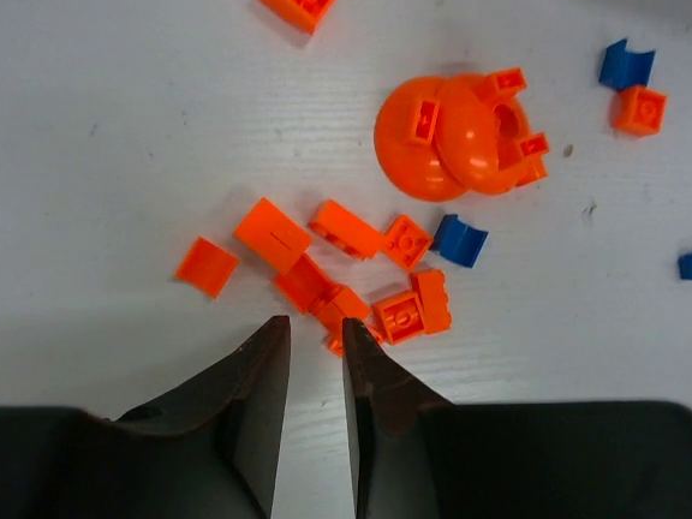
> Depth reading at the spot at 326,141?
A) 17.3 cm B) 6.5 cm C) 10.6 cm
A
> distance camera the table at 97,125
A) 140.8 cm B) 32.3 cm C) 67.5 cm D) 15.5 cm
D
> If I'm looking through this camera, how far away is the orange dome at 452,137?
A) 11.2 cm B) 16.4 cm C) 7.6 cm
B
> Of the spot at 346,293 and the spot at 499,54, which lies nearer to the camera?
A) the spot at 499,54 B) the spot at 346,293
B
